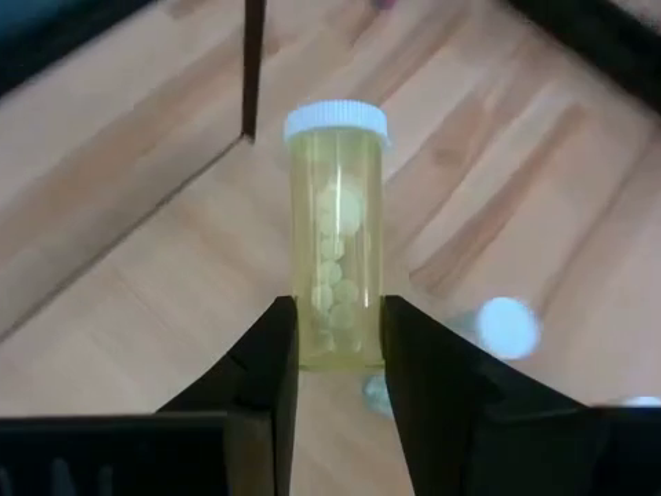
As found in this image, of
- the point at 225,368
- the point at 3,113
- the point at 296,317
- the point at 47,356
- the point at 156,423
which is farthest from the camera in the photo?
the point at 3,113

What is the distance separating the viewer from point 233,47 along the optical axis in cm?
34.3

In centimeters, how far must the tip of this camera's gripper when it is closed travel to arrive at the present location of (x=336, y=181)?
3.4

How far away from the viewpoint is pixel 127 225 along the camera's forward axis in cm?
27.9

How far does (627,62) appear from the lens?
396mm

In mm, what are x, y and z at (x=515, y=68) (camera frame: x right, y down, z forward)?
(161, -156, 396)

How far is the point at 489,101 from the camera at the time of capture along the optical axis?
0.38 meters

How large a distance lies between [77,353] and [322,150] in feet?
0.57

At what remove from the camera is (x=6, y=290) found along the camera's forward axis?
0.25 m

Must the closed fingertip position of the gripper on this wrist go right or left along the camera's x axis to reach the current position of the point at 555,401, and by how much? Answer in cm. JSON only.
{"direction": "right", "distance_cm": 2.6}

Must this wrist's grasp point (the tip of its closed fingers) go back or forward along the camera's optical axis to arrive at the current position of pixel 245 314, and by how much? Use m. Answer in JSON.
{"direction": "forward", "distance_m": 0.122}

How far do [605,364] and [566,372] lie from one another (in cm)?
3.1

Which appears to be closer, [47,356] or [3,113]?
[47,356]

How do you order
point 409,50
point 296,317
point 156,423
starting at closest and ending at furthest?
1. point 156,423
2. point 296,317
3. point 409,50

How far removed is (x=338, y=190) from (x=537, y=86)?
360mm

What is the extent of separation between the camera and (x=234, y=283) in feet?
0.78

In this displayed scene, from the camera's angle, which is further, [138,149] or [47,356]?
[138,149]

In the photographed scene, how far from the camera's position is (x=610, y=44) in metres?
0.40

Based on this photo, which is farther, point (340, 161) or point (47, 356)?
point (47, 356)

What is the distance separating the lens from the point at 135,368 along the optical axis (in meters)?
0.21

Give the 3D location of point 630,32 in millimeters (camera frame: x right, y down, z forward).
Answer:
(264, -190, 405)

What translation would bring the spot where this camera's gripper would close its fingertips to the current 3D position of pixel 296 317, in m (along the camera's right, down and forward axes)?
(-0.011, -0.003, -0.016)

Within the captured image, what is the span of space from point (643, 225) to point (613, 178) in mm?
43

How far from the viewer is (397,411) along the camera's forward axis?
9.4 centimetres

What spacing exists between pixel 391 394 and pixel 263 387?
42 millimetres

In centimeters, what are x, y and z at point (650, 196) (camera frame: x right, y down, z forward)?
(26.0, -4.2, 37.5)

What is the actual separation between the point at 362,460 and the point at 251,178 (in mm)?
162
